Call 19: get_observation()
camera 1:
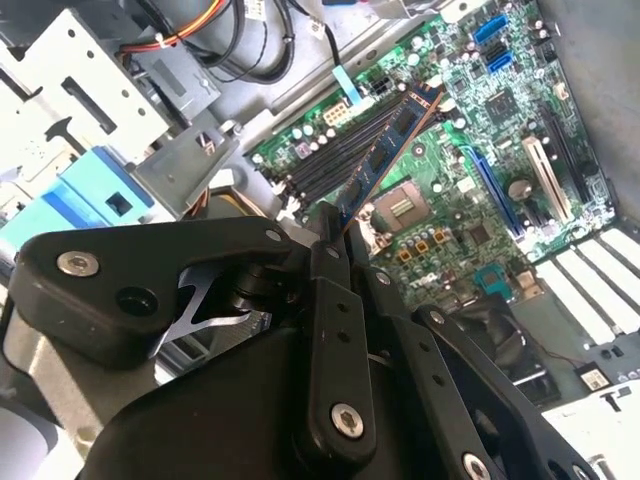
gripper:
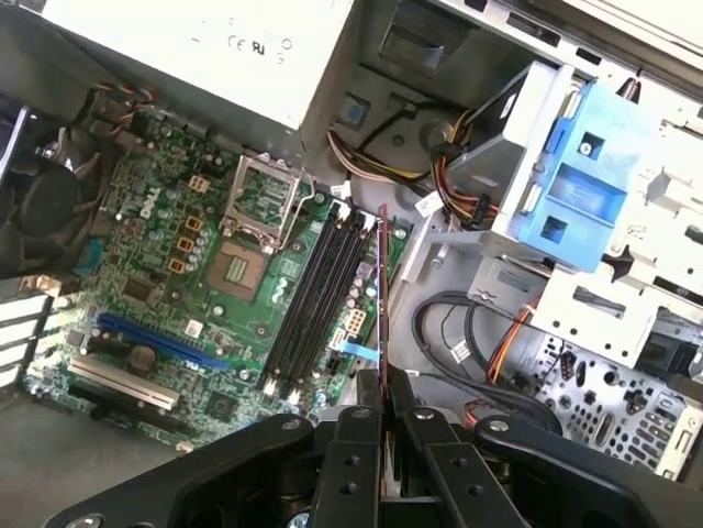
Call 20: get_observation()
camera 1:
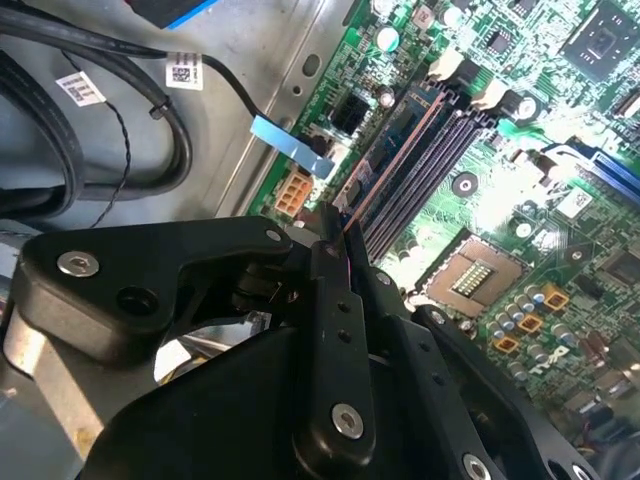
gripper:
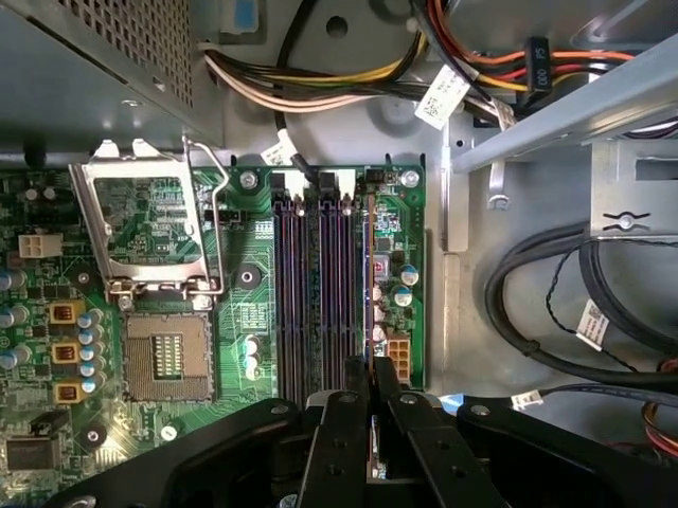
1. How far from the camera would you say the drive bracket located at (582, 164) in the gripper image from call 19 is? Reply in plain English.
I'd say 8.0 inches.
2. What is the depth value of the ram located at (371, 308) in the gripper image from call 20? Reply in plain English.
Its depth is about 7.3 inches.
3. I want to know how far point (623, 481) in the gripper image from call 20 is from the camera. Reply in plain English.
It's 3.1 inches away.
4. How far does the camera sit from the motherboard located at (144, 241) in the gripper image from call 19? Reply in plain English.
Estimated at 13.6 inches.
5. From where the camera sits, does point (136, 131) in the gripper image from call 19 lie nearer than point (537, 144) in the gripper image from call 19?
no
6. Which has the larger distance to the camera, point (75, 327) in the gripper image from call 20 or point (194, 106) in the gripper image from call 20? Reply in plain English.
Point (75, 327) in the gripper image from call 20 is deeper.
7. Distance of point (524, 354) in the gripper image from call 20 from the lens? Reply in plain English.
7.8 inches.
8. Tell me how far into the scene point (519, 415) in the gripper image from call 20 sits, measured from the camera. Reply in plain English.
4.2 inches or so.
